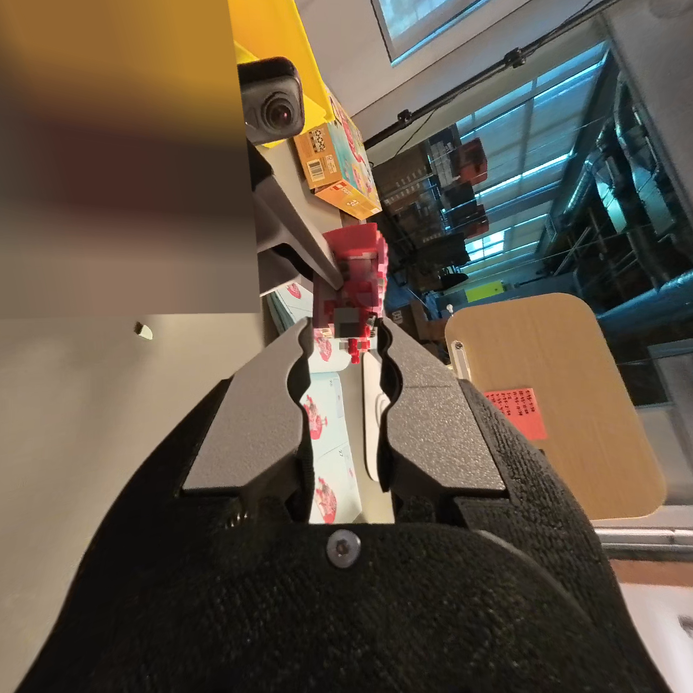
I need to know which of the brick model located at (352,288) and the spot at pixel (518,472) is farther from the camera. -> brick model located at (352,288)
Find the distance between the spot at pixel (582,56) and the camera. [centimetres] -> 313.6
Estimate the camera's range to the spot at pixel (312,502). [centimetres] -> 31.4
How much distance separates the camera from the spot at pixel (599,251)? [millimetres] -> 4596
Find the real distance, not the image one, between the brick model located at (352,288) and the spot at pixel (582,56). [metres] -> 4.995
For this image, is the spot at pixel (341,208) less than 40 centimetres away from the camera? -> no
